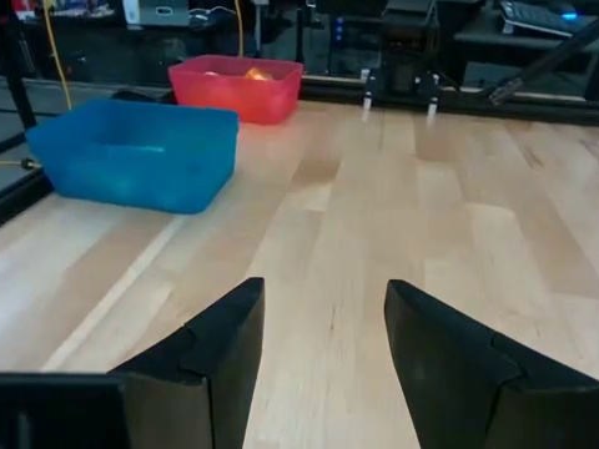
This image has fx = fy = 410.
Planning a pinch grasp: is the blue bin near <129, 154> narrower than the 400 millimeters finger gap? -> Yep.
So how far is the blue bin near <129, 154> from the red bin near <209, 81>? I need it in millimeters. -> Approximately 288 millimeters.
